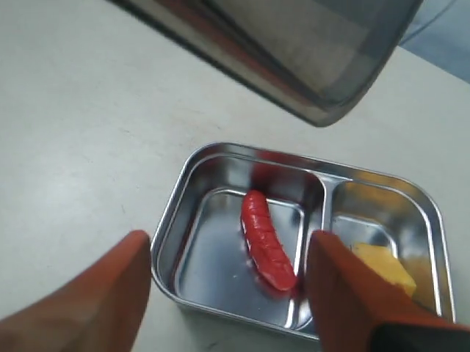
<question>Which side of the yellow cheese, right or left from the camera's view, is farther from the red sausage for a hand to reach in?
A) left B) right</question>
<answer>B</answer>
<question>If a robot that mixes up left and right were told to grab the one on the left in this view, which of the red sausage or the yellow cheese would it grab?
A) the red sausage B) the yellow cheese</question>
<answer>B</answer>
